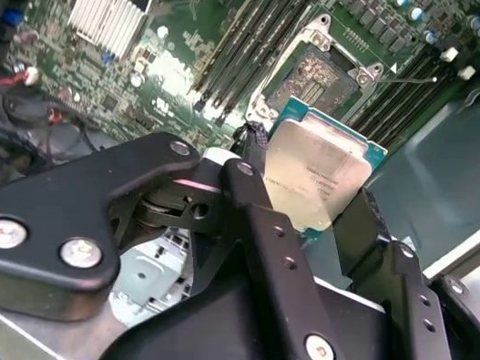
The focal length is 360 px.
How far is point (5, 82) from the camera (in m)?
0.296
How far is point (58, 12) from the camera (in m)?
0.274
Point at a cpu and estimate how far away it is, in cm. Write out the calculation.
Location: (318, 169)
Opposite edges: (266, 145), (353, 196)
Size in the image = sqrt((353 - 266)^2 + (196 - 145)^2) = 101 px
Actual size: about 4.3 cm
Depth = focal length * actual size / size in the image = 360 * 4.3 / 101 = 15.3 cm
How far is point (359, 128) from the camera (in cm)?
30.8
